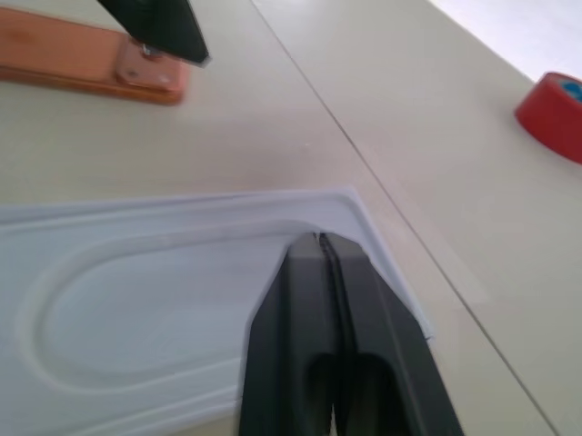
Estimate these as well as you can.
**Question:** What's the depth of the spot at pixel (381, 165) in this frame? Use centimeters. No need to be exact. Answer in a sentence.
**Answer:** The spot at pixel (381, 165) is at a depth of 27 centimeters.

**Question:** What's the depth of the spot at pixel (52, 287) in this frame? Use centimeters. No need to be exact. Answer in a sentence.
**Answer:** The spot at pixel (52, 287) sits 14 centimeters from the camera.

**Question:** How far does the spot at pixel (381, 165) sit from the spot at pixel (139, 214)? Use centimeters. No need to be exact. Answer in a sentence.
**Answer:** The Euclidean distance from the spot at pixel (139, 214) to the spot at pixel (381, 165) measures 17 centimeters.

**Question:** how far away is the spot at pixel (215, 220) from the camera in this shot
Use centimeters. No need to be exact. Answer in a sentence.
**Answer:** In camera coordinates, the spot at pixel (215, 220) has a depth of 19 centimeters.

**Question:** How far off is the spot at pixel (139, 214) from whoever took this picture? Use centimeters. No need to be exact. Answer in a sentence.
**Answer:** The spot at pixel (139, 214) lies at roughly 18 centimeters from the camera.

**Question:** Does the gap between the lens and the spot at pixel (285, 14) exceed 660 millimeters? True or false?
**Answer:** false

